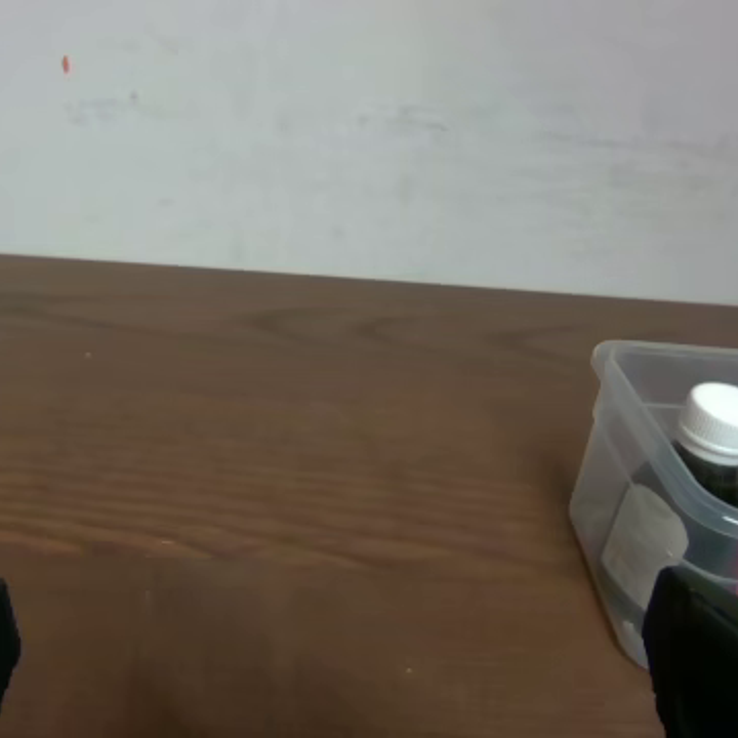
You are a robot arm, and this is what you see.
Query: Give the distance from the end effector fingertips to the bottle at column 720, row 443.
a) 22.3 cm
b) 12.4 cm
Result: a
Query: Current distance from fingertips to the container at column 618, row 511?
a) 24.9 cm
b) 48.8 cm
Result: a
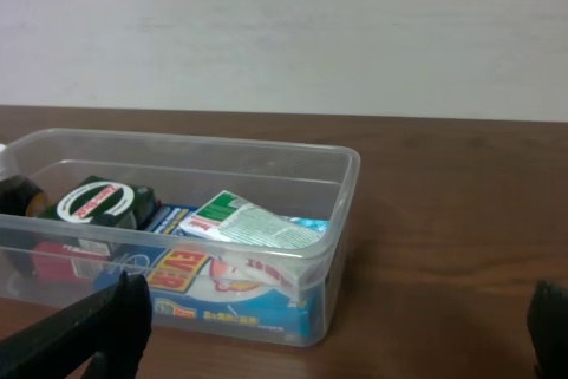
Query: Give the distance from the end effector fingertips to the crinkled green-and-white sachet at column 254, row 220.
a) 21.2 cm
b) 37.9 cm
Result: a
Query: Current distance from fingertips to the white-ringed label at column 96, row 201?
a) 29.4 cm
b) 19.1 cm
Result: a
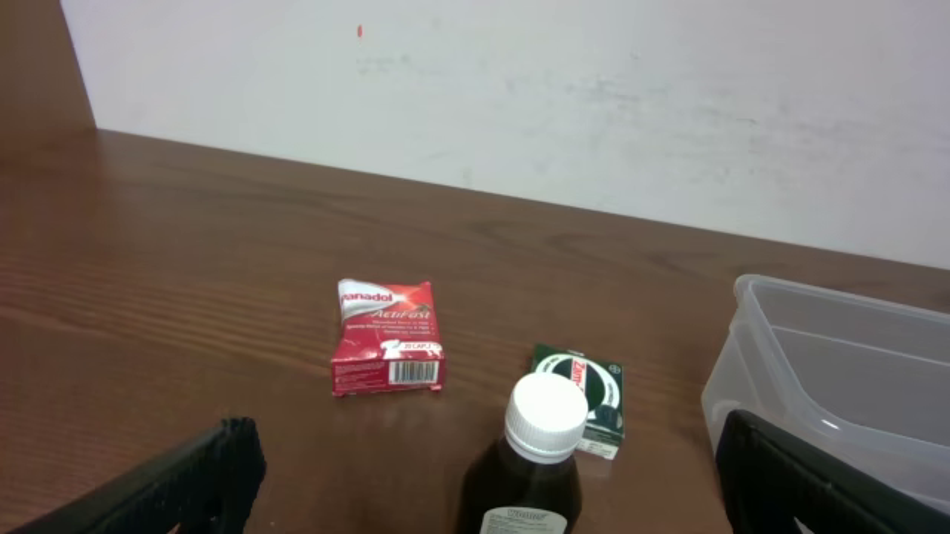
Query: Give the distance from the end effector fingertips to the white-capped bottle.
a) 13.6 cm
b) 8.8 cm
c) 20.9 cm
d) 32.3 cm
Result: b
